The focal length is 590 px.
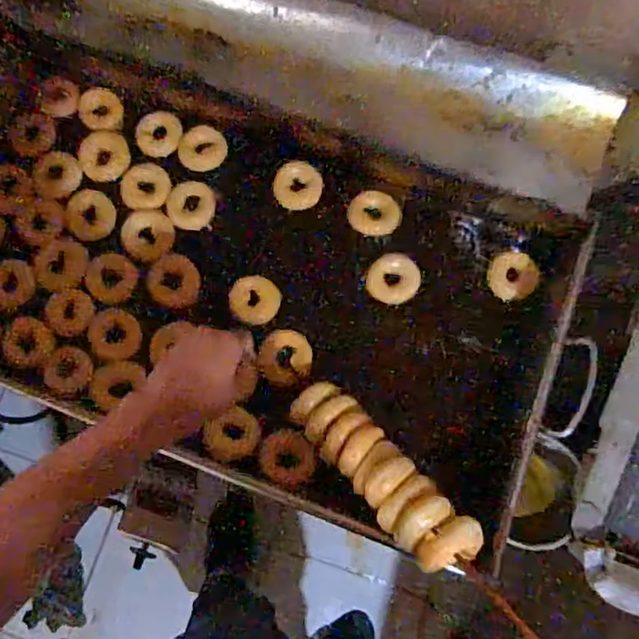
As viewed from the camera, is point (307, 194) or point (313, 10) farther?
point (307, 194)

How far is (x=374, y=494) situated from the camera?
2.130ft

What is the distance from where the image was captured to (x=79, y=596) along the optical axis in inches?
54.20

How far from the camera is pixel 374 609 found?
4.747ft

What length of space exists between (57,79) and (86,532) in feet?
3.50

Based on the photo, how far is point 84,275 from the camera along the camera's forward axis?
0.83m

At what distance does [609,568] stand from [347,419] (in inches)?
13.46

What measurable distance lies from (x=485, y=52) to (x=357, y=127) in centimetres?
17.8

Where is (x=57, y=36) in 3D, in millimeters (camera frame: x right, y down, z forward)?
(-358, -383, 795)

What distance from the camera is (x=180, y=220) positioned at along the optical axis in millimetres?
850

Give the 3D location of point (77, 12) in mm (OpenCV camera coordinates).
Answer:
(-326, -411, 789)

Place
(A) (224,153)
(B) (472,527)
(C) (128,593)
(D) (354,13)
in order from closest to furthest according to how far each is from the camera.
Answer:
(B) (472,527), (D) (354,13), (A) (224,153), (C) (128,593)

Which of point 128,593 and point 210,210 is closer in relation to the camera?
point 210,210

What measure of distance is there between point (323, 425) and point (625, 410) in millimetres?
361

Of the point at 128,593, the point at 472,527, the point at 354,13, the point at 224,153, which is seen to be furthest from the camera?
the point at 128,593

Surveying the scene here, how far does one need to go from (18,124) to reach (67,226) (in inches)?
5.98

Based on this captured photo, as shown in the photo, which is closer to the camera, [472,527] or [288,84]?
[472,527]

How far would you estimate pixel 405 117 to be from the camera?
2.723 ft

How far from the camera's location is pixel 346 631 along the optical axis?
4.703 ft

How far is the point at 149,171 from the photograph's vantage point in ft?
2.84

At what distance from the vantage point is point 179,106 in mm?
858

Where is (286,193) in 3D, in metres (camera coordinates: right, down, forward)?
(-0.051, -0.183, 0.878)

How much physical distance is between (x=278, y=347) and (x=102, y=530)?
923 millimetres
